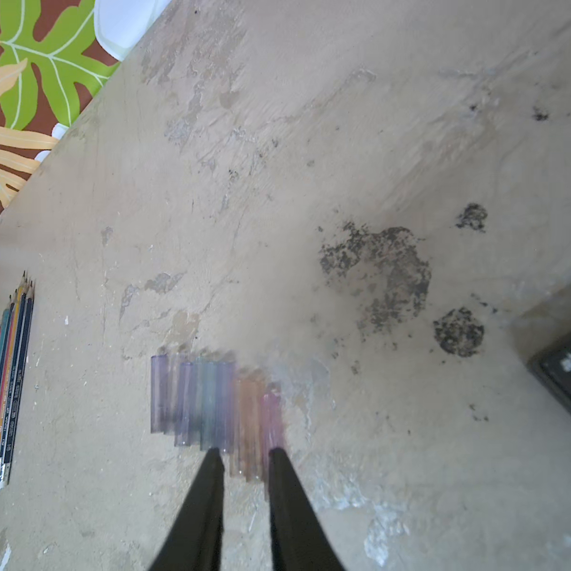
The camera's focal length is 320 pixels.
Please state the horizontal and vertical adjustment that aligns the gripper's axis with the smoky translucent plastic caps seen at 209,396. Left: 2.2 cm and down: 5.6 cm.
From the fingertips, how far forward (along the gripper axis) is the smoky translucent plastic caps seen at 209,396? 8.3 cm.
